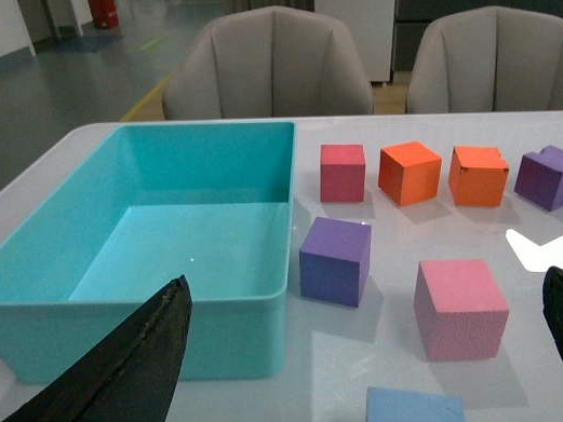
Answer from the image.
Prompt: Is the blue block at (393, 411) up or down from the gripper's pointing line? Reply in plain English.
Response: To aim directly at the blue block at (393, 411), the end effector must shift, in its own frame, down.

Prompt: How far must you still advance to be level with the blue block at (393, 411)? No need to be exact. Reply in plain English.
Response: For the fingertips to be even with the blue block at (393, 411), the arm must advance 8 centimeters.

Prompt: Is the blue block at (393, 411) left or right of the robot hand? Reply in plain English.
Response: The blue block at (393, 411) is positioned to the gripper's right.

